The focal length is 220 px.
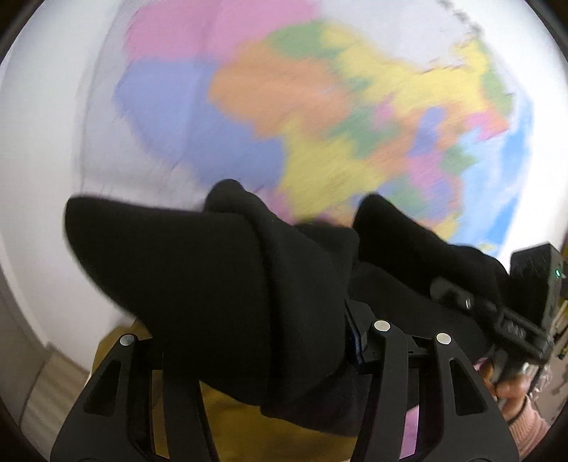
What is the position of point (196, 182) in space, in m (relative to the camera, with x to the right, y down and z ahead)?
(-0.110, -0.060, 0.255)

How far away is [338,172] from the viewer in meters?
0.255

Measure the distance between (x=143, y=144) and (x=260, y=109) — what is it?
15.9 centimetres

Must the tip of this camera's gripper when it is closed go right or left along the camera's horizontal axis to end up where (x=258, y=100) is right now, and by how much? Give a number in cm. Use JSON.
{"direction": "left", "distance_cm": 2.9}

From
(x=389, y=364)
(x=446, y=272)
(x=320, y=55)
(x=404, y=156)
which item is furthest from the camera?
(x=404, y=156)

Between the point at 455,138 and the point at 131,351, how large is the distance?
397 mm

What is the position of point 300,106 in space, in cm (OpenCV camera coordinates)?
(1.8, -14.0, 22.0)

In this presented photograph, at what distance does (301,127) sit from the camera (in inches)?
9.11

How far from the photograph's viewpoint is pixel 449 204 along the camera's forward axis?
27.4 centimetres

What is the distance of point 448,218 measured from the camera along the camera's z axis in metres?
0.286

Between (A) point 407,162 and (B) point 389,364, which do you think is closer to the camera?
(B) point 389,364

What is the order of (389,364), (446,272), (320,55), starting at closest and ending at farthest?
1. (389,364)
2. (446,272)
3. (320,55)

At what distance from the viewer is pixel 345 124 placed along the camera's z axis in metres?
0.229

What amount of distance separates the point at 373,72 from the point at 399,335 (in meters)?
0.270

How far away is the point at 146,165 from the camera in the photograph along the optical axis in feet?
0.791

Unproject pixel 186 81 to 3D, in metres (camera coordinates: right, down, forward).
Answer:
(-0.117, -0.178, 0.200)

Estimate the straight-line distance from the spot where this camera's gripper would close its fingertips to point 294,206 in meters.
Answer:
0.157

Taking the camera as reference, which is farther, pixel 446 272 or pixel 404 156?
pixel 404 156

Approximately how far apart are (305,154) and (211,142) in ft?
0.366

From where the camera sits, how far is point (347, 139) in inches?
9.35

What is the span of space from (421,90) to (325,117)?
0.477 feet

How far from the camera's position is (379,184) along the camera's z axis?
26.2 cm

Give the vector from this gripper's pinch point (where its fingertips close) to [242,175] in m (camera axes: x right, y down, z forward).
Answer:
(-0.050, -0.101, 0.124)

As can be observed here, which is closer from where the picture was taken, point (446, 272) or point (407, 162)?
point (446, 272)

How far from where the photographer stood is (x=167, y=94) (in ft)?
0.670

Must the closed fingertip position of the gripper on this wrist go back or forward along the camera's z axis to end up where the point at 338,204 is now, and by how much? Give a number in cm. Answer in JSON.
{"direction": "forward", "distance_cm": 14.2}

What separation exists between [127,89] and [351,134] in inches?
11.89
